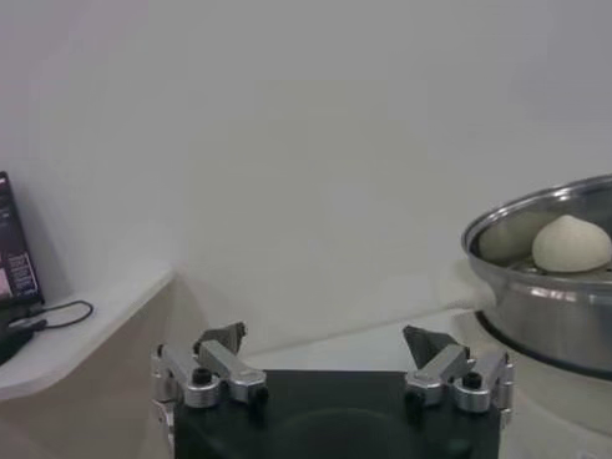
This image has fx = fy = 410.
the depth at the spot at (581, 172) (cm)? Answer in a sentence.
The spot at (581, 172) sits about 66.7 cm away.
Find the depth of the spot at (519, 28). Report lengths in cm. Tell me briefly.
Roughly 64.0 cm.
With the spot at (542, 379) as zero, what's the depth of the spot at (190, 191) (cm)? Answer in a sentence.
I'd say 42.8 cm.
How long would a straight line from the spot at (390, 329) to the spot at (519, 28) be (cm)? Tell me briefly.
Roughly 53.7 cm in a straight line.
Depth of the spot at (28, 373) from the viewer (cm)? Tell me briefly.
44.9 cm.
